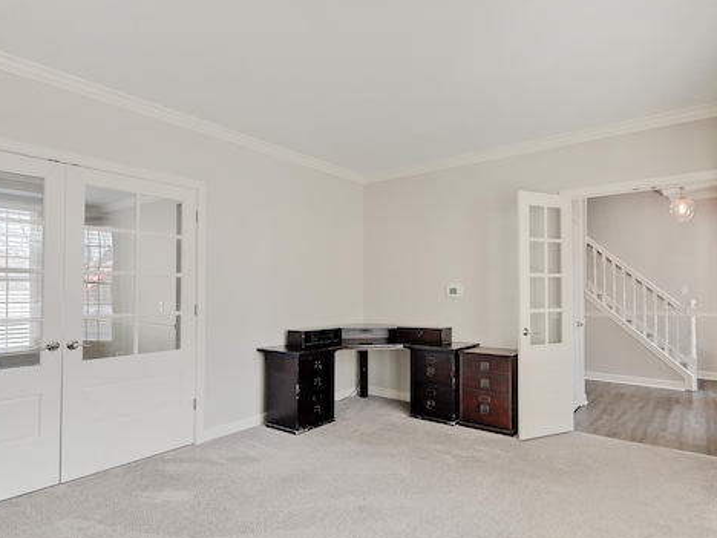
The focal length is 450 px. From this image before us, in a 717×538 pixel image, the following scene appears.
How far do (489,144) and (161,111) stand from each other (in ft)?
9.34

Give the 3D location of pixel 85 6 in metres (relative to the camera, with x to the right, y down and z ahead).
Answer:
(-1.34, -1.30, 2.42)

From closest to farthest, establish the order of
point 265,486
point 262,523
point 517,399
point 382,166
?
point 262,523
point 265,486
point 517,399
point 382,166

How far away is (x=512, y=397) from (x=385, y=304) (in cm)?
195

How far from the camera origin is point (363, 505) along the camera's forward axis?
2589 millimetres

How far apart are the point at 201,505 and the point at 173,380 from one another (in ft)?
4.07

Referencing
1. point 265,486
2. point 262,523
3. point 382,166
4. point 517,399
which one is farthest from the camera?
point 382,166

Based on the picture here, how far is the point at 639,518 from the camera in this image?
2.29 meters

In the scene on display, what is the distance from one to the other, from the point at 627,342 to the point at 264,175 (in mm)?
5198

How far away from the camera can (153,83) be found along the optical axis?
3224 millimetres

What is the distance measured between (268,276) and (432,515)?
270 cm

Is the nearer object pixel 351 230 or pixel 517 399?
pixel 517 399

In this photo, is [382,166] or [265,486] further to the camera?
[382,166]

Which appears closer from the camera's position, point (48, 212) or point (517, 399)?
point (48, 212)

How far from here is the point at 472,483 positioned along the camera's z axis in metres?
2.83

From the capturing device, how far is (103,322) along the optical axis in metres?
3.36

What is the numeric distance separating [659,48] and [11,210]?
406 cm

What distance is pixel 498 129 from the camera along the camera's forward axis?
12.7ft

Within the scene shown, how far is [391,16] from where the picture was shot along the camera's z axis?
2.35 m

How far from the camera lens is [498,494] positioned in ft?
8.71

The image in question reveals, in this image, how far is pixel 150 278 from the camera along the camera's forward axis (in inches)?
144

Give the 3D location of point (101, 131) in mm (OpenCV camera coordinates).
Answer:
(-1789, -966, 3384)

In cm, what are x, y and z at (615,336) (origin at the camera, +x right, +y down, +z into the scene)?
(362, 95, 595)
